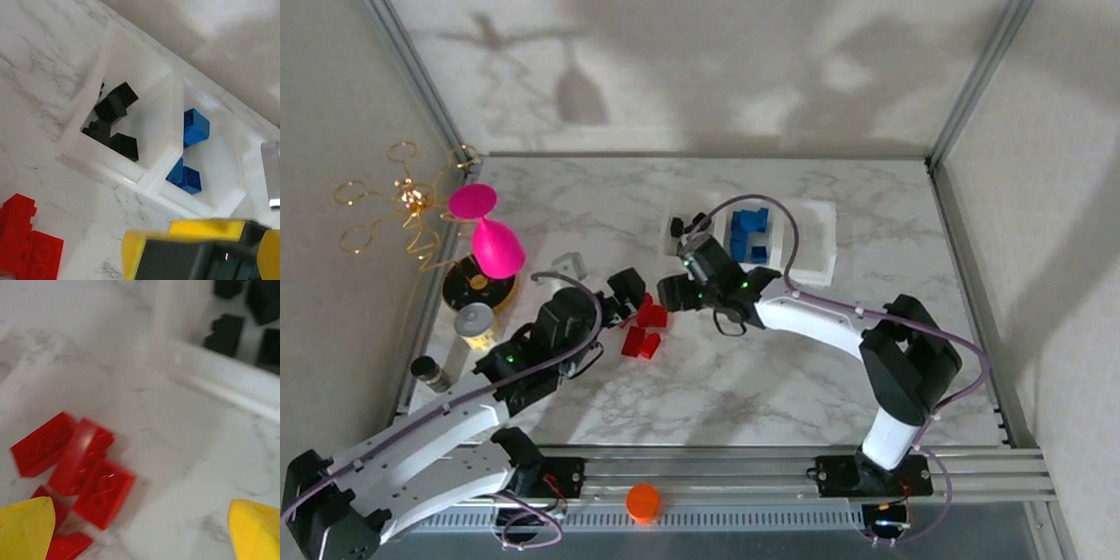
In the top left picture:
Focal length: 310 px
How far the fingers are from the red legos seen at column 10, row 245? 17.6 centimeters
